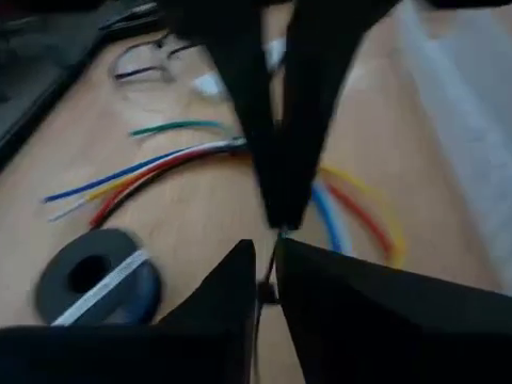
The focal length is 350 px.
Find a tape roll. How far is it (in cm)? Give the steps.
Location: (98, 287)
Opposite edges: (41, 276), (159, 276)
Span in pixels = 159 - 41 = 118 px
True span ≈ 6.9 cm
Depth = focal length × true span / span in pixels = 350 × 6.9 / 118 = 20.5 cm
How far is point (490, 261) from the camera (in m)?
0.18
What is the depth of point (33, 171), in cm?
36.2
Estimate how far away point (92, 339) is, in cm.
3.2
